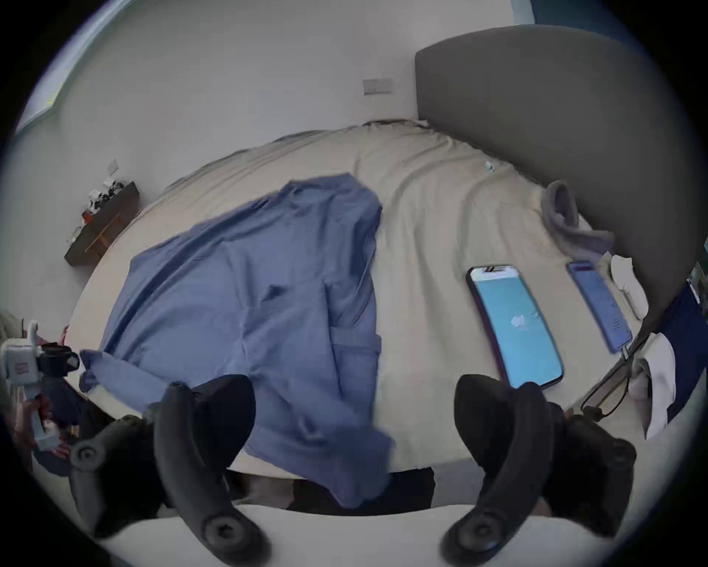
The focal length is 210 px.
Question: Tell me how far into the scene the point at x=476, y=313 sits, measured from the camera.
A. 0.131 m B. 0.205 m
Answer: B.

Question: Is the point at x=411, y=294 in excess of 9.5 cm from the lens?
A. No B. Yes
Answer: B.

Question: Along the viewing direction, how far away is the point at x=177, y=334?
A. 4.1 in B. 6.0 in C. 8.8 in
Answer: C.

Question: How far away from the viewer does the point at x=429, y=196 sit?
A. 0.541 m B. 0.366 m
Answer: B.

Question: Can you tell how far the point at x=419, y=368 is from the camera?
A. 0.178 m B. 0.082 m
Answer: A.

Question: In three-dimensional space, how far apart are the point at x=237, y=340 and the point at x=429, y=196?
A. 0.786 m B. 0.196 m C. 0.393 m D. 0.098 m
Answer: C.

